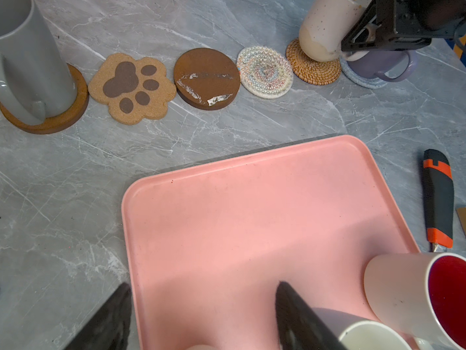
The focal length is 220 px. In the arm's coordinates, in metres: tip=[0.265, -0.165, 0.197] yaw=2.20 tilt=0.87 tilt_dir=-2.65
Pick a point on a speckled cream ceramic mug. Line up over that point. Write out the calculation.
Speckled cream ceramic mug: pixel (330, 14)
Spot straight below the gripper: (178, 278)
Gap right in the image ≈ 0.198 m
Gap up in the image ≈ 0.320 m
Image right, in the arm's axes = (cos(yaw), sin(yaw)) = (cos(2.20), sin(2.20)) = (-0.589, 0.808)
Image up, in the arm's axes = (-sin(yaw), cos(yaw)) = (-0.808, -0.589)
Move = gap right × image right + gap up × image up = 0.198 × (-0.589, 0.808) + 0.320 × (-0.808, -0.589) = (-0.375, -0.028) m
New position = tip + move = (0.265, -0.165) + (-0.375, -0.028) = (-0.110, -0.193) m
Distance to move = √((-0.375)² + (-0.028)²) = 0.376 m
Lined up before the move (within 0.02 m)? 0.376 ≥ 0.02, so no
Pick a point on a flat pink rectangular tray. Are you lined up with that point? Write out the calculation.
Flat pink rectangular tray: pixel (255, 198)
Spot straight below the gripper: (178, 278)
Gap right in the image ≈ 0.103 m
Gap up in the image ≈ 0.093 m
Image right, in the arm's axes = (cos(yaw), sin(yaw)) = (cos(2.20), sin(2.20)) = (-0.589, 0.808)
Image up, in the arm's axes = (-sin(yaw), cos(yaw)) = (-0.808, -0.589)
Move = gap right × image right + gap up × image up = 0.103 × (-0.589, 0.808) + 0.093 × (-0.808, -0.589) = (-0.136, 0.028) m
New position = tip + move = (0.265, -0.165) + (-0.136, 0.028) = (0.129, -0.137) m
Distance to move = √((-0.136)² + 0.028²) = 0.139 m
Lined up (within 0.02 m)? 0.139 ≥ 0.02, so no
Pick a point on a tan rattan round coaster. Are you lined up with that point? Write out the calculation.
Tan rattan round coaster: pixel (311, 69)
Spot straight below the gripper: (178, 278)
Gap right in the image ≈ 0.231 m
Gap up in the image ≈ 0.322 m
Image right, in the arm's axes = (cos(yaw), sin(yaw)) = (cos(2.20), sin(2.20)) = (-0.589, 0.808)
Image up, in the arm's axes = (-sin(yaw), cos(yaw)) = (-0.808, -0.589)
Move = gap right × image right + gap up × image up = 0.231 × (-0.589, 0.808) + 0.322 × (-0.808, -0.589) = (-0.396, -0.003) m
New position = tip + move = (0.265, -0.165) + (-0.396, -0.003) = (-0.131, -0.168) m
Distance to move = √((-0.396)² + (-0.003)²) = 0.396 m
Lined up (within 0.02 m)? 0.396 ≥ 0.02, so no
